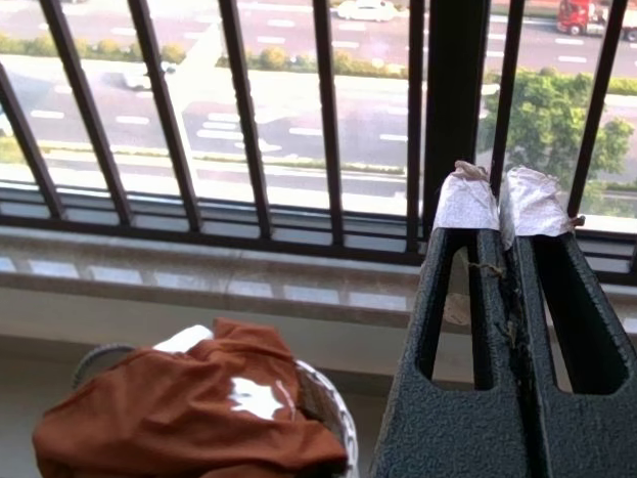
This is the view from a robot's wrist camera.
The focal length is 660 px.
Compare the depth of the spot at (463, 60) and the spot at (263, 232); which is closer to the camera? the spot at (463, 60)
Check: the spot at (14, 297) nearer than 800 mm to camera? Yes or no? no
how far away is the spot at (336, 16) from the camera in this shot 909 mm
Distance of the spot at (116, 197) from the lens? 1205 mm
How far is the spot at (196, 212) from where the picture was taken? 1192 mm
Looking at this photo, what's the depth of the spot at (624, 205)? 1015 mm
Between the spot at (624, 205) and the spot at (14, 297), how far is it? 1095 mm
